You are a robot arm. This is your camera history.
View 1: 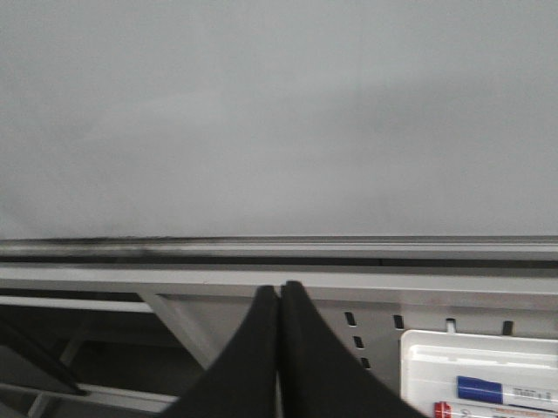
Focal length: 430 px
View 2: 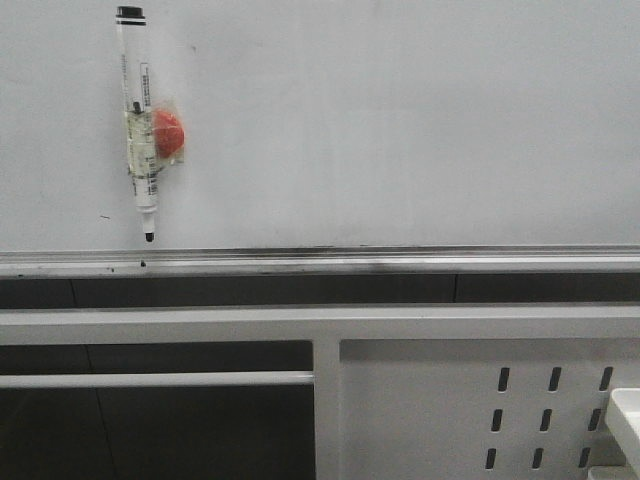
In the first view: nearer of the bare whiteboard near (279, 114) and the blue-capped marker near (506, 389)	the bare whiteboard
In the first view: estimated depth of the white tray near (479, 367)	34 centimetres
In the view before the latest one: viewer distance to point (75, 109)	25 centimetres
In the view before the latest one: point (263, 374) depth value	7 centimetres
